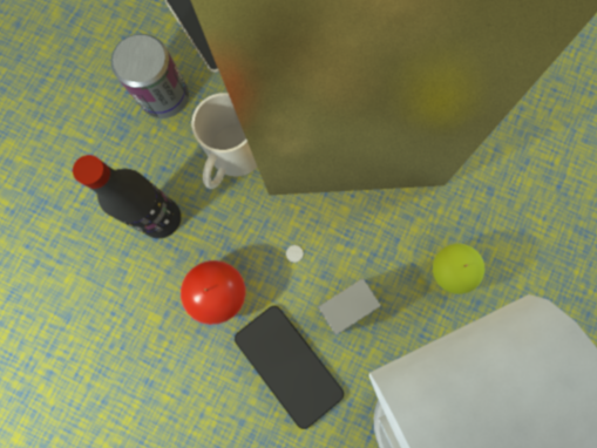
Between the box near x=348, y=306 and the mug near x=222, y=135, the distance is 12.2 inches.
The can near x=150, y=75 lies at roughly 26.2 inches from the camera.
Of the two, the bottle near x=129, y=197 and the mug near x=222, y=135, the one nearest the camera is the bottle.
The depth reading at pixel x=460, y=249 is 26.0 inches.
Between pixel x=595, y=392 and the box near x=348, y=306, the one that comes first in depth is pixel x=595, y=392.
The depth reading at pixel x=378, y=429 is 25.3 inches.
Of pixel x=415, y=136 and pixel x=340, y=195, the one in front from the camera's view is pixel x=415, y=136.
